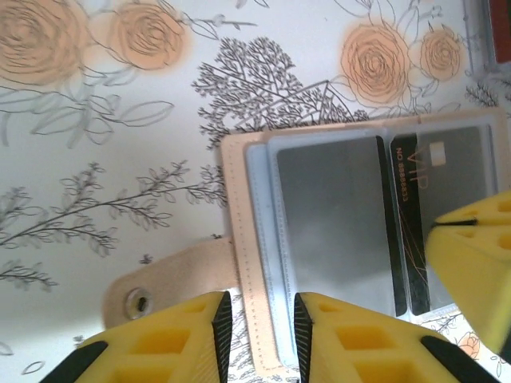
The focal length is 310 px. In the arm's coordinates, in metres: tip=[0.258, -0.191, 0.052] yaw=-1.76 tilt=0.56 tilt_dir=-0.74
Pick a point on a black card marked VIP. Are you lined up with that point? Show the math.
Black card marked VIP: pixel (447, 175)
Where the gripper would land: (234, 274)
Offset right in the picture ≈ 0.110 m
Offset up in the picture ≈ 0.042 m
Picture right, in the arm's axes = (cos(yaw), sin(yaw)) = (cos(-1.76), sin(-1.76)) = (-0.188, -0.982)
Picture up, in the arm's axes = (-sin(yaw), cos(yaw)) = (0.982, -0.188)
Move = offset right × picture right + offset up × picture up = 0.110 × (-0.188, -0.982) + 0.042 × (0.982, -0.188) = (0.021, -0.116) m
New position = tip + move = (0.258, -0.191) + (0.021, -0.116) = (0.279, -0.307) m
Length of the move = √(0.021² + (-0.116)²) = 0.118 m
Lined up (within 0.02 m)? 0.118 ≥ 0.02, so no
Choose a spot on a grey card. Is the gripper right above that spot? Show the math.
Grey card: pixel (336, 223)
Where the gripper would land: (234, 274)
Offset right in the picture ≈ 0.047 m
Offset up in the picture ≈ 0.020 m
Picture right, in the arm's axes = (cos(yaw), sin(yaw)) = (cos(-1.76), sin(-1.76)) = (-0.188, -0.982)
Picture up, in the arm's axes = (-sin(yaw), cos(yaw)) = (0.982, -0.188)
Move = offset right × picture right + offset up × picture up = 0.047 × (-0.188, -0.982) + 0.020 × (0.982, -0.188) = (0.011, -0.050) m
New position = tip + move = (0.258, -0.191) + (0.011, -0.050) = (0.269, -0.241) m
Length of the move = √(0.011² + (-0.050)²) = 0.051 m
Lined up (within 0.02 m)? 0.051 ≥ 0.02, so no
